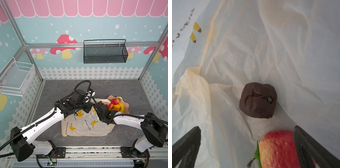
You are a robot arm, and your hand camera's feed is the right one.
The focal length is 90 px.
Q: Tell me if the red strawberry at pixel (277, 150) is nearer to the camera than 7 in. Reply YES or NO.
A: YES
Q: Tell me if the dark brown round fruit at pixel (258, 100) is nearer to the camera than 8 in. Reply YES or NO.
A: YES
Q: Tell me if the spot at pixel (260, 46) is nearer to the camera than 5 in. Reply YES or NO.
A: NO
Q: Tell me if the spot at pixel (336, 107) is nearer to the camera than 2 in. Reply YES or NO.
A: NO
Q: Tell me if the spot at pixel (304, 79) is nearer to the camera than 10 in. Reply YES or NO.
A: YES
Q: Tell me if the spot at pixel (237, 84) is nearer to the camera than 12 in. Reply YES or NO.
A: YES
